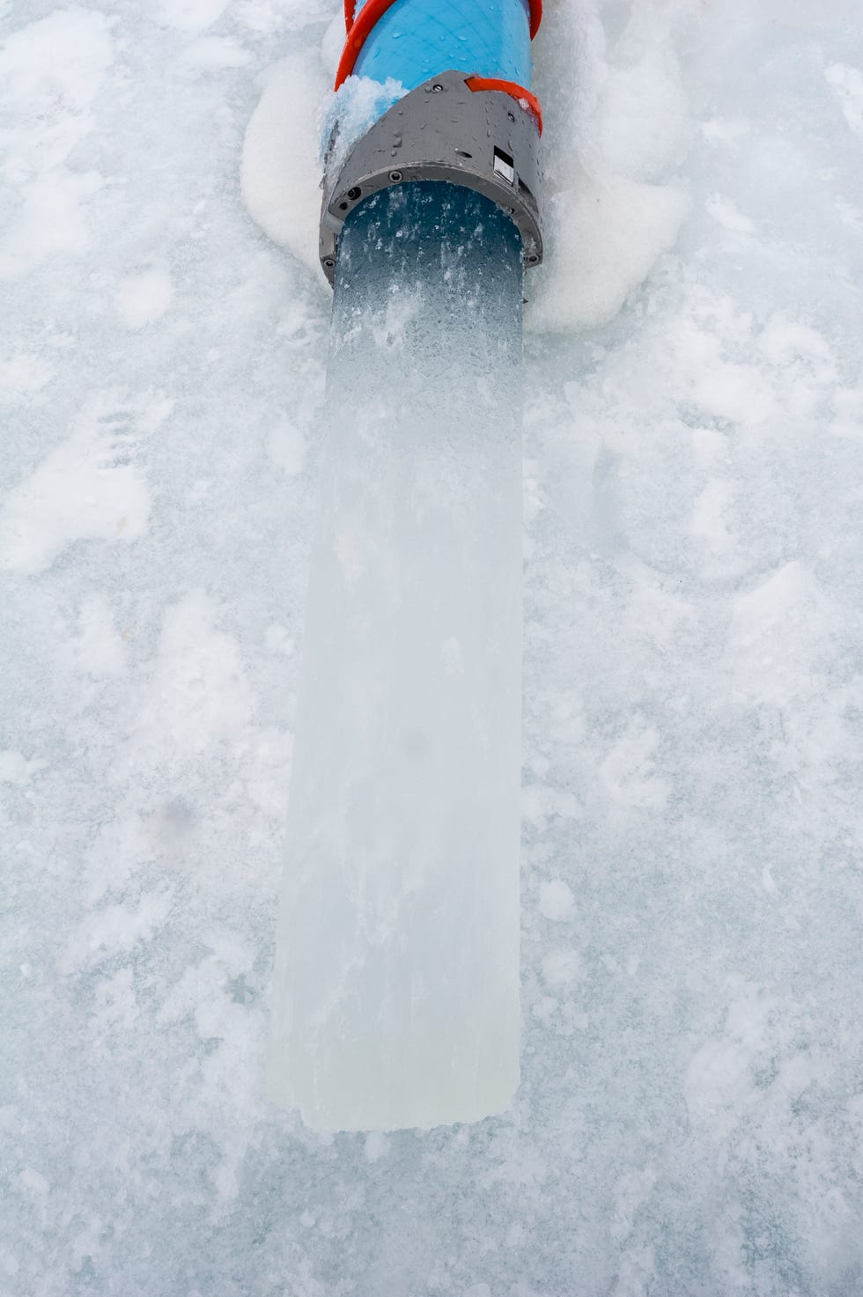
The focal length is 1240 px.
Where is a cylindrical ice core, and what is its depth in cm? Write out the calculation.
Location: (411, 688)
Edge pixels: (386, 1129), (431, 181)
Span in the image = sqrt((431 - 386)^2 + (1129 - 181)^2) = 949 px
Actual span: about 40.0 cm
Distance = focal length * actual span / span in the image = 1240 * 40.0 / 949 = 52.3 cm
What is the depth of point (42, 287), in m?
0.72
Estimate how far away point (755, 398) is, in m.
0.66
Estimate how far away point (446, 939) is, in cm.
50.1
